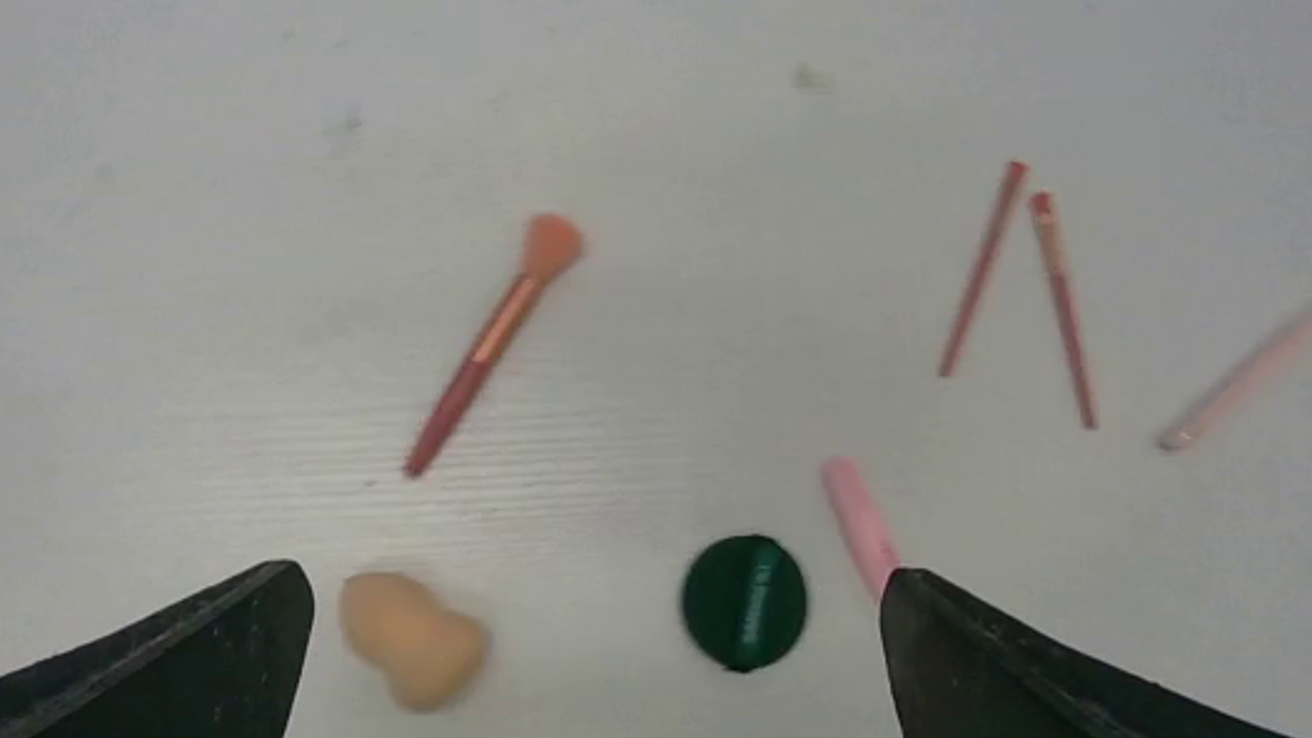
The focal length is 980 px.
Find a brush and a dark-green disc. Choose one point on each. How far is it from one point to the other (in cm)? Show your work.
Brush: pixel (554, 243), depth ≈ 39.2 cm
Dark-green disc: pixel (744, 599), depth ≈ 38.0 cm
Gap in the image plane ≈ 16.0 cm
Depth gap = 39.2 − 38.0 = 1.2 cm
Straight-line distance = √(gap in the image plane² + depth gap²) = √(16.0² + 1.2²) = 16.0 cm
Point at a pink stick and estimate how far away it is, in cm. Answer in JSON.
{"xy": [1285, 345], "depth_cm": 43.7}
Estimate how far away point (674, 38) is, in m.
0.415
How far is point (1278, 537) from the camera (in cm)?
42.3
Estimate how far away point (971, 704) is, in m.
0.112
